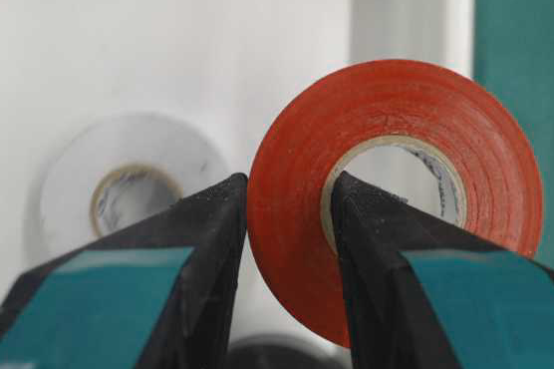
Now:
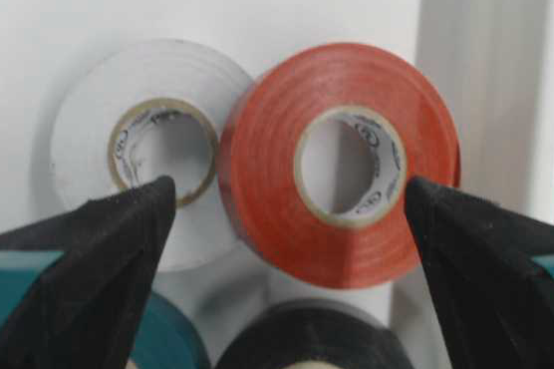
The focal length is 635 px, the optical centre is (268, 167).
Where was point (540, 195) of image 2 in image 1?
hidden
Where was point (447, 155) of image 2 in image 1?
hidden
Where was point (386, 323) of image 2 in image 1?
[331, 353]
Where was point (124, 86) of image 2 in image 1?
[103, 152]
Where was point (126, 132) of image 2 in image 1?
[106, 190]
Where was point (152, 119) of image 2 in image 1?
[129, 179]
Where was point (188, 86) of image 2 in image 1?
[158, 152]
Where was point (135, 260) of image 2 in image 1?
on the gripper
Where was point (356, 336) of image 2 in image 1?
[302, 366]
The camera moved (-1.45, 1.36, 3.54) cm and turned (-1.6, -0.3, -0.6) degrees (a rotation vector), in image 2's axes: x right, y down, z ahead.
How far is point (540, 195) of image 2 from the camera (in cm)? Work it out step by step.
Same point in image 1: hidden, so can't triangulate
Depth by eye ≈ 17.5 cm
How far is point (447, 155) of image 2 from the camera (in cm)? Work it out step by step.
Same point in image 1: hidden, so can't triangulate
Depth by eye ≈ 19.3 cm
